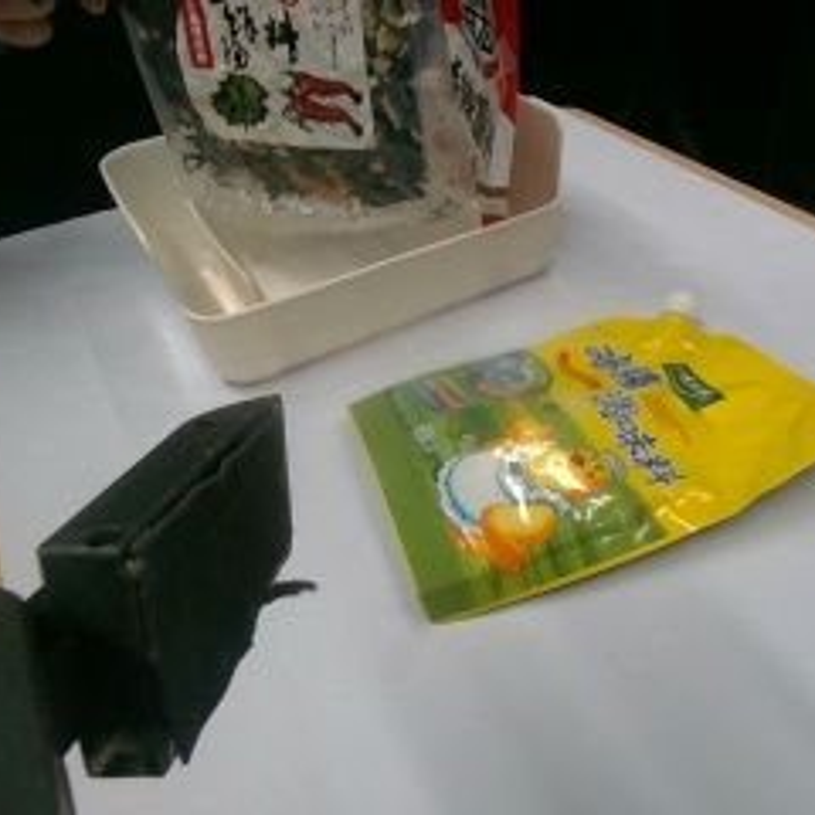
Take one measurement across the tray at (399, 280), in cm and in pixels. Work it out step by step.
Real span: about 23.9 cm
Edges: (157, 264), (559, 223)
Apparent span = sqrt((559 - 157)^2 + (264 - 223)^2) = 404 px
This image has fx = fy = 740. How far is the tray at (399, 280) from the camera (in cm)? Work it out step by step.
Distance = focal length * real span / apparent span = 740 * 23.9 / 404 = 43.8 cm
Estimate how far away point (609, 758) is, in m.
0.240
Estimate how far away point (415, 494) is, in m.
0.306
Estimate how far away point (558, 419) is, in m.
0.329
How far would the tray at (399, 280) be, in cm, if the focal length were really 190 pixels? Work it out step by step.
Distance = focal length * real span / apparent span = 190 * 23.9 / 404 = 11.2 cm
